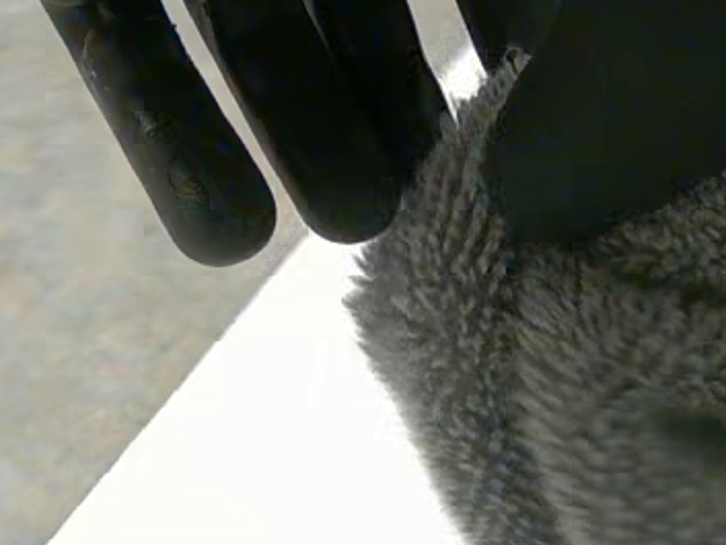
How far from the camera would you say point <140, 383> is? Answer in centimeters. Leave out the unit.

67.0

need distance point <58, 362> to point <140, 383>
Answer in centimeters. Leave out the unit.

6.4

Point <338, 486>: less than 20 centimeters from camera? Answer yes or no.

No.

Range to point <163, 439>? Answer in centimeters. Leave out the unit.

63.7

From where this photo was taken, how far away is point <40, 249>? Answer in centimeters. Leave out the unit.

61.9

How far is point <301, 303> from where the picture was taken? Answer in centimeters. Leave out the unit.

61.7

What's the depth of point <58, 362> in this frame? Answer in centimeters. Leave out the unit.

64.3

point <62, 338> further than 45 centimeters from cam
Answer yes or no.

Yes.

